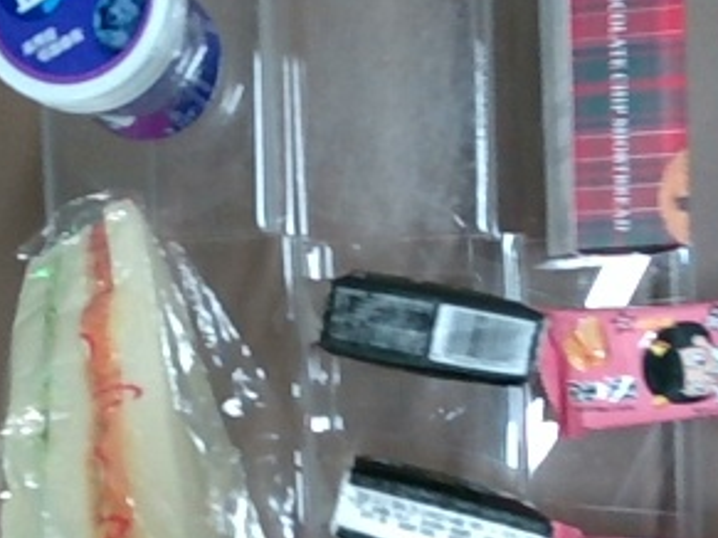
**What distance separates the sandwich near x=124, y=440 from the camera (millimeters)? No need to be exact.**
242

**the depth at the blue-lidded cup near x=82, y=6 (millimeters)? No need to be exact.**
238

**Between the sandwich near x=124, y=440 and the blue-lidded cup near x=82, y=6, what's the distance (millimeters)? No need to be exact.**
111

**Would you say the red tartan biscuit box near x=610, y=16 lies more than 100 mm from where the camera is? (Y/N)**
Y.

**Work out how far the spot at pixel x=650, y=517 is from the camera's viewpoint. (Unit: millimeters) No need to be exact.**
463

**How far away from the viewer does the spot at pixel x=38, y=65 sit (millimeters)? No need to be exact.**
239

**Is the spot at pixel x=632, y=462 nearer than 610 mm to the camera or not? (Y/N)**
Y.

